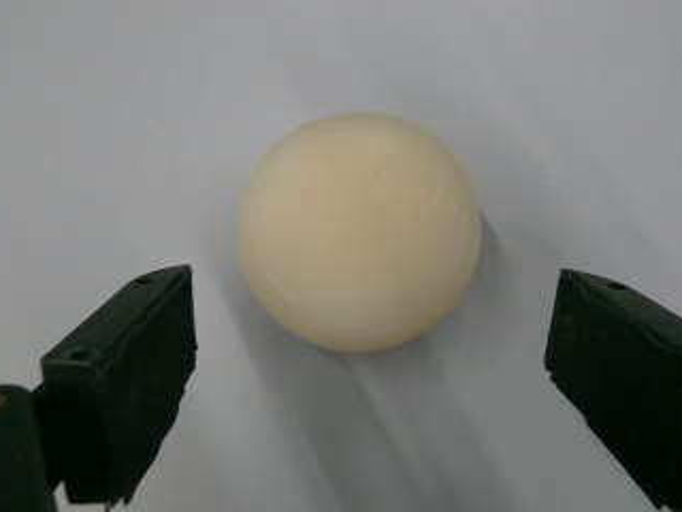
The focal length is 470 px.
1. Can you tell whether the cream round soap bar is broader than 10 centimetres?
no
